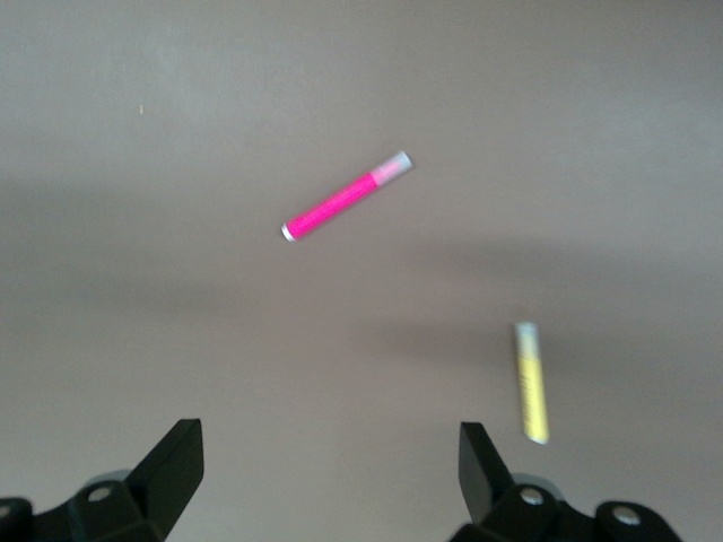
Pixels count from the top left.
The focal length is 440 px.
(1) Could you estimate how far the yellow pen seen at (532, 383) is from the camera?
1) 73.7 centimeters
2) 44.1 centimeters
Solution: 2
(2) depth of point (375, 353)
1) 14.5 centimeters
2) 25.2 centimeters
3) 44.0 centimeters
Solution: 3
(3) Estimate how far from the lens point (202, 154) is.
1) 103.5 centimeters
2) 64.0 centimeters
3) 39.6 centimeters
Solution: 3
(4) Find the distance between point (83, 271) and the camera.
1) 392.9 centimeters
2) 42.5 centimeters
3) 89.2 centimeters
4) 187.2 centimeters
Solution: 2
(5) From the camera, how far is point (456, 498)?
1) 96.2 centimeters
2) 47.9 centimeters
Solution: 2
